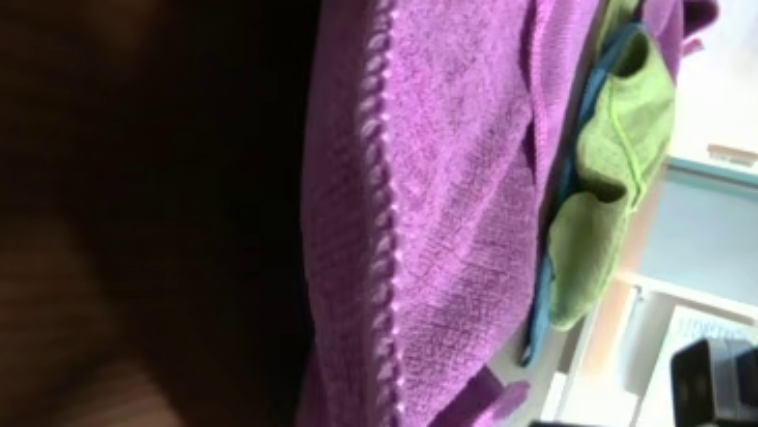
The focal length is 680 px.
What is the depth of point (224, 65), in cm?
12.2
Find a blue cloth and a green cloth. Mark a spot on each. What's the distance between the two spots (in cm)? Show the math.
Blue cloth: pixel (539, 332), depth ≈ 58.8 cm
Green cloth: pixel (626, 133), depth ≈ 50.7 cm
Difference in the image plane ≈ 16.1 cm
Depth difference = 58.8 - 50.7 = 8.1 cm
Straight-line distance = √(difference in the image plane² + depth difference²) = √(16.1² + 8.1²) = 18.0 cm
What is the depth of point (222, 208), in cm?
13.4
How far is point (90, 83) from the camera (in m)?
0.096
